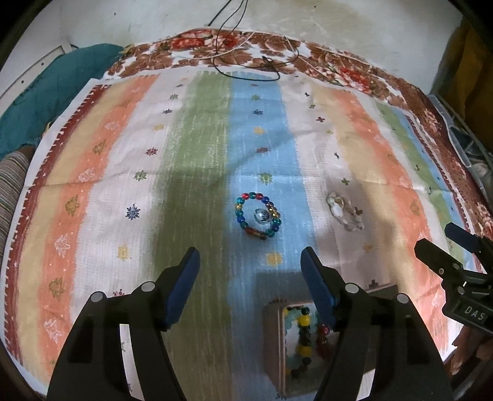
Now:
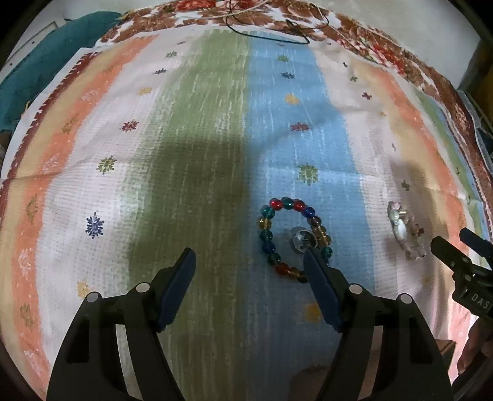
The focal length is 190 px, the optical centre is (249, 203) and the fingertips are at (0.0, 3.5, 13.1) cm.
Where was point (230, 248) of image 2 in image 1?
[218, 220]
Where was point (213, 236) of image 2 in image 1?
[209, 215]
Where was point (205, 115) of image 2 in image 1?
[201, 145]
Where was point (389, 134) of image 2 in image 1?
[335, 146]
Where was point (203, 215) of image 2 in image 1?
[202, 204]
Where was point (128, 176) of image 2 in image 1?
[156, 182]
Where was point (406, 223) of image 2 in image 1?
[342, 205]
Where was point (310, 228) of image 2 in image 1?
[267, 209]
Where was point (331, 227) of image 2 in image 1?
[281, 208]
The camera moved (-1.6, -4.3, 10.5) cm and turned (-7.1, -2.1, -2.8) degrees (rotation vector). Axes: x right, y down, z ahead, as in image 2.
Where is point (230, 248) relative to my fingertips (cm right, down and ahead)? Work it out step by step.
Same point in image 1: (218, 220)
Lens distortion: small
Corrected for the turn = (218, 220) rotated by (7.1, 2.1, 2.8) degrees = (225, 195)
Shift in y = 195 - 248 = -53 px
Pixels from centre = 195 - 203 = -8 px
Depth = (focal length × move down - pixels from centre × move ahead) / shift = (190 × (-4.3) - (-8) × 10.5) / (-53) = (-817 - (-84)) / (-53) = -733 / (-53) = 13.8 cm
Right of the camera ≈ -1.5 cm
Down from the camera ≈ 3.4 cm
Offset = (right, down, depth) - fingertips = (-1.5, 3.4, 13.8) - (0.0, 3.5, 13.1) = (-1.5, -0.1, 0.7) cm
Between the fingers? maybe
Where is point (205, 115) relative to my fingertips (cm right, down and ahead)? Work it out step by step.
Same point in image 1: (201, 145)
Lens distortion: small
Corrected for the turn = (201, 145) rotated by (7.1, 2.1, 2.8) degrees = (210, 116)
Shift in x = 210 - 205 = 5 px, too small to triangulate
Depth by eye ≈ 18.0 cm
Right of the camera ≈ -4.6 cm
Down from the camera ≈ -9.2 cm
Offset = (right, down, depth) - fingertips = (-4.6, -9.2, 18.0) - (0.0, 3.5, 13.1) = (-4.6, -12.7, 4.9) cm
Between the fingers? no
